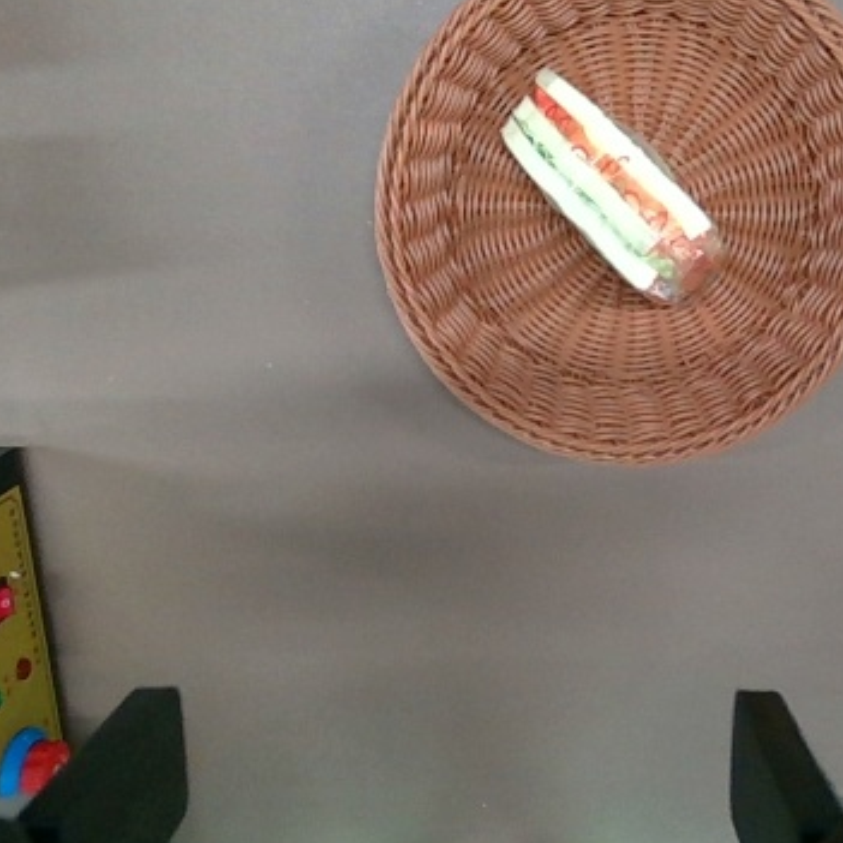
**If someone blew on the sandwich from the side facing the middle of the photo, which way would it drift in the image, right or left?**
right

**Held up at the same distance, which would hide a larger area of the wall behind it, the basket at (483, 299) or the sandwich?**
the basket

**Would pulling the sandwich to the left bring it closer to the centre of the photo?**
yes

